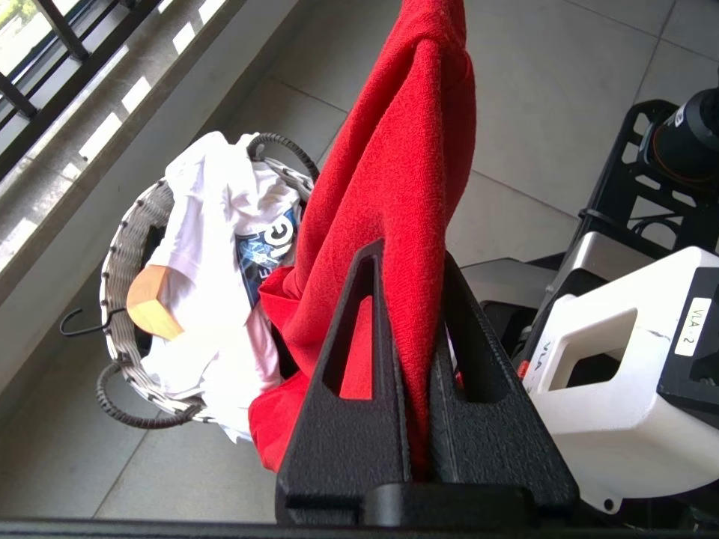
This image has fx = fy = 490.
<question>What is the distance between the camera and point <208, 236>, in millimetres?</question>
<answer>~722 millimetres</answer>
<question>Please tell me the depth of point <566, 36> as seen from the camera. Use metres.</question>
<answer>~1.32 metres</answer>
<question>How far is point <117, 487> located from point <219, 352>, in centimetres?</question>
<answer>~48 centimetres</answer>
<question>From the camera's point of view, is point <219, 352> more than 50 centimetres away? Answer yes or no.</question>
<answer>yes</answer>
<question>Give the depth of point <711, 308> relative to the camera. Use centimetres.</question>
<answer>~30 centimetres</answer>
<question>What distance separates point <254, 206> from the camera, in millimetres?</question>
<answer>~723 millimetres</answer>
